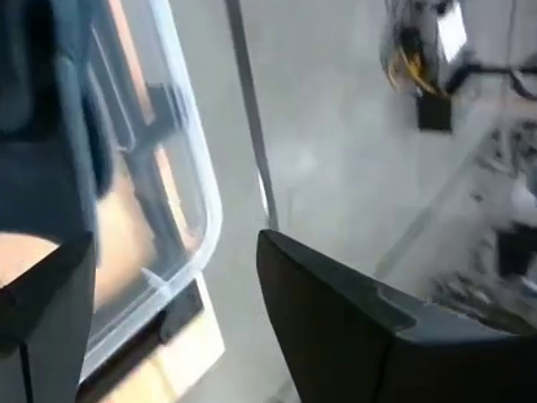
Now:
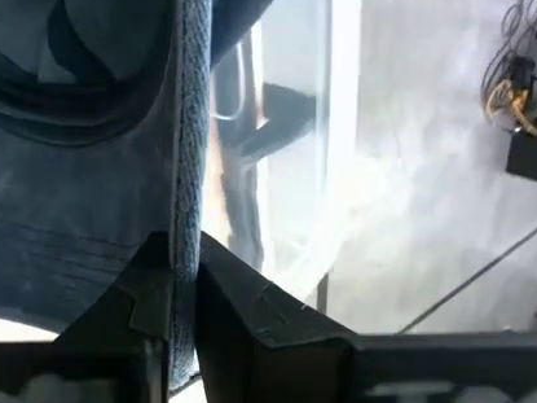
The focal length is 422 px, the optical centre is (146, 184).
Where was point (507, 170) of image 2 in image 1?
[420, 129]
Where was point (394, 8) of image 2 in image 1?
[289, 0]
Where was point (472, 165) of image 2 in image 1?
[389, 129]
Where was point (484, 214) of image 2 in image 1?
[409, 172]
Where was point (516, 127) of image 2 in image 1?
[418, 89]
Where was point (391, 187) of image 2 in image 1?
[322, 162]
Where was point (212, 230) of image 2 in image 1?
[130, 221]
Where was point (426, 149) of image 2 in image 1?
[345, 122]
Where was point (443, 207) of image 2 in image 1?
[372, 173]
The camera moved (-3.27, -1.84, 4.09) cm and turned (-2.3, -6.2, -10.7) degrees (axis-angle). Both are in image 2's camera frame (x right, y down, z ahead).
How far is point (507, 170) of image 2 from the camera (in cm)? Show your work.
Same point in image 1: (420, 129)
Lens distortion: too large to triangulate
Depth ≈ 257.4 cm
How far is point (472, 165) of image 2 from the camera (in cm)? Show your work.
Same point in image 1: (389, 129)
Lens distortion: small
Corrected for the turn = (389, 129) rotated by (2.3, 6.2, 10.7) degrees = (463, 161)
Parallax in x = 463 − 472 = -9 px, too small to triangulate
Depth ≈ 236.6 cm
